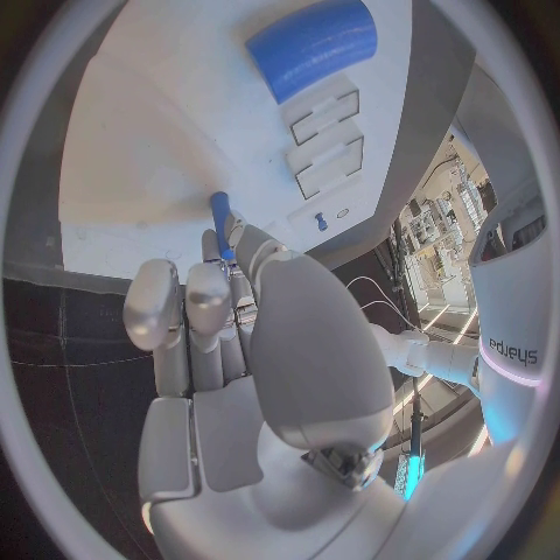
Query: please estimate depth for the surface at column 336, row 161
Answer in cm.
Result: 12.1 centimeters
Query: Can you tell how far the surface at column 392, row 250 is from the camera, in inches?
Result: 26.0 inches
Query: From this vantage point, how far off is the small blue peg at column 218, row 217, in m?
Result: 0.118 meters
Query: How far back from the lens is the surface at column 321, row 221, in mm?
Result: 211 millimeters
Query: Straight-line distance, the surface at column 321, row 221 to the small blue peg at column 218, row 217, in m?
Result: 0.148 meters
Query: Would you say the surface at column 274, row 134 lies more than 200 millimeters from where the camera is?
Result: No
